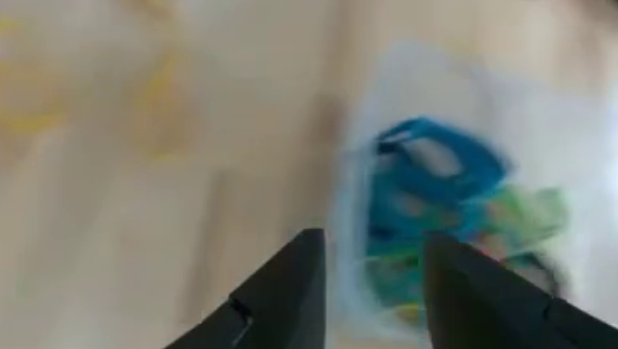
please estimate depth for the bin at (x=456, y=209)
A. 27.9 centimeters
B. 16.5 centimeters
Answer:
A. 27.9 centimeters
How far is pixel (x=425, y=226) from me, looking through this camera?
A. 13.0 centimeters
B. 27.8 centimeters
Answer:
B. 27.8 centimeters
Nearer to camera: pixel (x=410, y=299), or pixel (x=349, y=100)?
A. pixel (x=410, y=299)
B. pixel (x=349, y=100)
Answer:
A. pixel (x=410, y=299)
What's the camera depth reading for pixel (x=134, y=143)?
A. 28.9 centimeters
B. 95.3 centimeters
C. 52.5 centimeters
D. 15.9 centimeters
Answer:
A. 28.9 centimeters
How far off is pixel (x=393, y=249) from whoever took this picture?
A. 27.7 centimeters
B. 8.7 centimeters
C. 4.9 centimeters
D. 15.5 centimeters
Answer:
A. 27.7 centimeters
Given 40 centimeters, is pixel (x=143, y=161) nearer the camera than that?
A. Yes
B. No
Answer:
A. Yes
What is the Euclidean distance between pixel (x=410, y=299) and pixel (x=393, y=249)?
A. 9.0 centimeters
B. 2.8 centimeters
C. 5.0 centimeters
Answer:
B. 2.8 centimeters
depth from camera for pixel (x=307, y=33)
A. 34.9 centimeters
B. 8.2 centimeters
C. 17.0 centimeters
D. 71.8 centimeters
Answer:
A. 34.9 centimeters
